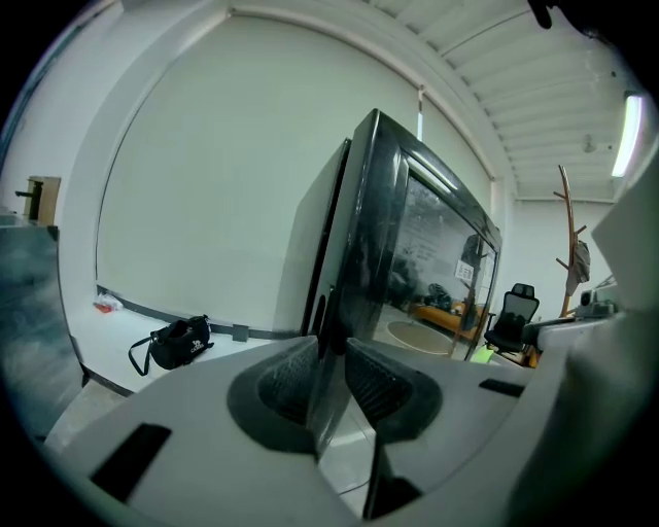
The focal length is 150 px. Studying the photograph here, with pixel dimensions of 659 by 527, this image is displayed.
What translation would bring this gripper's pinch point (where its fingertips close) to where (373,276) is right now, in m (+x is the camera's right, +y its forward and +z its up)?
(0.023, 0.004, 0.041)

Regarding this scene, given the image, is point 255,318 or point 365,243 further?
point 255,318

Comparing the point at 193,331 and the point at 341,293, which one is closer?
the point at 341,293

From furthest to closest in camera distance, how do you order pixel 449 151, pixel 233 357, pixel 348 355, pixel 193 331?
pixel 449 151, pixel 193 331, pixel 348 355, pixel 233 357

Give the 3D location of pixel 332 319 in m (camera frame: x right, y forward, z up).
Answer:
(0.000, 0.107, -0.043)

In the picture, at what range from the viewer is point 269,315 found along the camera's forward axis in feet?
2.30

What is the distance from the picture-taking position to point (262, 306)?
68.4cm

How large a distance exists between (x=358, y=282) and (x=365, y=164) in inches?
3.50

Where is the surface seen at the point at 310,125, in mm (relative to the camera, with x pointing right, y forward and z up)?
(-106, 629, 674)

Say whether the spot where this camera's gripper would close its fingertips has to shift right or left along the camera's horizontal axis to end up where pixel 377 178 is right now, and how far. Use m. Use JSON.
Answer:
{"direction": "right", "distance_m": 0.027}

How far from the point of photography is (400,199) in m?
0.12

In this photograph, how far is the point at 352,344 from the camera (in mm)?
96

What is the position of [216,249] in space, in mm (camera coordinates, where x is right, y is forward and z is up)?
(-491, 577, 44)

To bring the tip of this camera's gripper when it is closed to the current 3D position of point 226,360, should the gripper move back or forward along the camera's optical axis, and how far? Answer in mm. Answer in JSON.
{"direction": "back", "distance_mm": 47}

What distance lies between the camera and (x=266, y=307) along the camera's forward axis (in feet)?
2.27

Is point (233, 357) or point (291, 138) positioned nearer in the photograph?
point (233, 357)

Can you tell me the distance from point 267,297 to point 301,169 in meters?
0.62

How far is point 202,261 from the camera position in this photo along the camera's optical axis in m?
0.56

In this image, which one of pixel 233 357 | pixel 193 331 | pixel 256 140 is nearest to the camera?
pixel 233 357

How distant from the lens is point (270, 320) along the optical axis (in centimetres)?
70.8

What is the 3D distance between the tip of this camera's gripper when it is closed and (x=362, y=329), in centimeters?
1.7

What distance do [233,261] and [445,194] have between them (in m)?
0.73

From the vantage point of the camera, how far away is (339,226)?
114 mm

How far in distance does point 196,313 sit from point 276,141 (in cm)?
88.5

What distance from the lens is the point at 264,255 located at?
656 mm

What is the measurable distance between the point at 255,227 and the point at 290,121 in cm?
54.7

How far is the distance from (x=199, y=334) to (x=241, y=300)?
0.24 metres
